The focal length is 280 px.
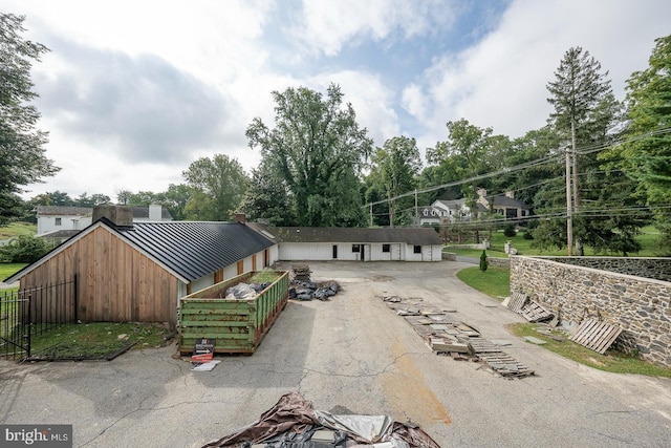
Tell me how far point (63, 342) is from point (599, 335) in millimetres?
17113

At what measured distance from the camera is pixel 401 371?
290 inches

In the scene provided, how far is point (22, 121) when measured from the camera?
1686 cm

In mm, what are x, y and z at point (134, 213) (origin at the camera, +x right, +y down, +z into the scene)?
(-33407, -1744, 46344)

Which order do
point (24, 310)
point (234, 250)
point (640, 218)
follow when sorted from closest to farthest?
point (24, 310), point (234, 250), point (640, 218)

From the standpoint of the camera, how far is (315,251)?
3241 cm

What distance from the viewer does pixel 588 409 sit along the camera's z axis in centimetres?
578

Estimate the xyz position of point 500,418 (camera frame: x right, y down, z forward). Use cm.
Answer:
(324, 381, 547)

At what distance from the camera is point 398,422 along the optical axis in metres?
4.86

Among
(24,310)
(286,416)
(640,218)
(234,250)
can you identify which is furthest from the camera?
(640,218)

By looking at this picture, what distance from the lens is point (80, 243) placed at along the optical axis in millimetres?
10016

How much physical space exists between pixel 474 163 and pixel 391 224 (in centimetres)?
1571

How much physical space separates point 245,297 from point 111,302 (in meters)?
4.65

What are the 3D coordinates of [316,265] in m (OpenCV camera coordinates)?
(-1.96, 4.25, 28.20)

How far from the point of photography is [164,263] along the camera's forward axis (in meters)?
9.66

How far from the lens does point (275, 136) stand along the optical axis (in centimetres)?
3622

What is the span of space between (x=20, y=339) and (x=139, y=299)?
334 centimetres

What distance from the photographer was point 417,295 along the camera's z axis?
16453 millimetres

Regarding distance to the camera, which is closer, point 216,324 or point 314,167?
point 216,324

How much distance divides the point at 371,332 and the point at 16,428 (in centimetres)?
893

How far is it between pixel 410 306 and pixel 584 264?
9.73 m

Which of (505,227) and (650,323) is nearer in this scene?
(650,323)

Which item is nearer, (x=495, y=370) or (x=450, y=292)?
(x=495, y=370)
